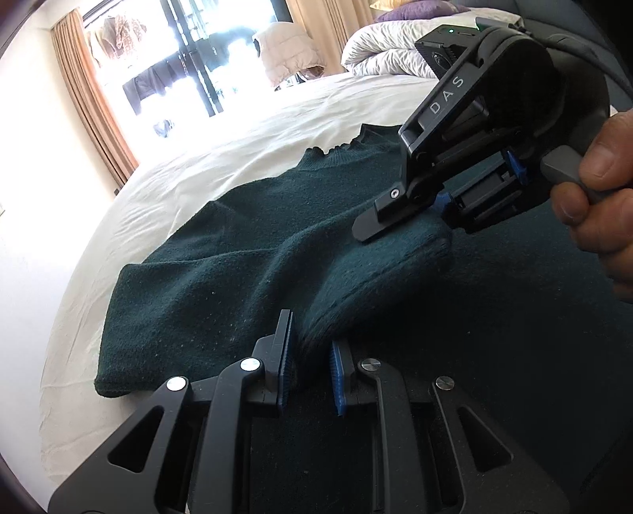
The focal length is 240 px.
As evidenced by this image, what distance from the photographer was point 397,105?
42.4 centimetres

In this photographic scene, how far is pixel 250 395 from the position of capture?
6.6 cm

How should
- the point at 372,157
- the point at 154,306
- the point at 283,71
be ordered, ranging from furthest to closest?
the point at 283,71 → the point at 372,157 → the point at 154,306

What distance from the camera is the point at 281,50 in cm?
180.7

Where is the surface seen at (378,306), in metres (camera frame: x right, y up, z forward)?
(0.032, -0.026, 0.111)

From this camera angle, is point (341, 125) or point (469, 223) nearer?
point (469, 223)

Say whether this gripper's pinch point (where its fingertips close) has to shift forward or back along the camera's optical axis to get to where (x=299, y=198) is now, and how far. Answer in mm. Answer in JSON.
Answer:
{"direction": "forward", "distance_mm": 129}

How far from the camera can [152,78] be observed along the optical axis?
6.177 ft

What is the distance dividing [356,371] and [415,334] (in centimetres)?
6.7

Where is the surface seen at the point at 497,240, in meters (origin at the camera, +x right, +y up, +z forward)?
(0.146, 0.009, 0.146)

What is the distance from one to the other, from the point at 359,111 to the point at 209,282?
440 mm

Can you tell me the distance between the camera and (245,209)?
25.9 cm

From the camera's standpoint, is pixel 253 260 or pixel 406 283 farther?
pixel 253 260

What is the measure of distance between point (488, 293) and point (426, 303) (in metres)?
0.047

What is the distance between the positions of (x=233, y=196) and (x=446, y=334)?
0.263 meters

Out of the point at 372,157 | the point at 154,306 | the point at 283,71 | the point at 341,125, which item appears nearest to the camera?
the point at 154,306

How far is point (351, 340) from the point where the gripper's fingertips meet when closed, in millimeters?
37

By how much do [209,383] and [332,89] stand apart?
2.943 feet

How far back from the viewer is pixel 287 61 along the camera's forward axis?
190.4 cm

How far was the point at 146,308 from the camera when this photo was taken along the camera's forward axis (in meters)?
0.169

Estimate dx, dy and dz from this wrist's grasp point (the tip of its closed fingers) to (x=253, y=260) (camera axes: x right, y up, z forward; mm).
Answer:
(-45, 28, 51)

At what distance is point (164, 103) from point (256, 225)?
10.793 feet

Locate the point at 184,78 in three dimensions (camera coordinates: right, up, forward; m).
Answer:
(-1.607, 2.192, 2.098)

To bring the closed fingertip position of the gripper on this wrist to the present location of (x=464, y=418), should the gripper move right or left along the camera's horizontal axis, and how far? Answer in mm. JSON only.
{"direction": "right", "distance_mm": 46}

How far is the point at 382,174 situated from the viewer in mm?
250

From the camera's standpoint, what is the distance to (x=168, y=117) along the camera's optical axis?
2.348 metres
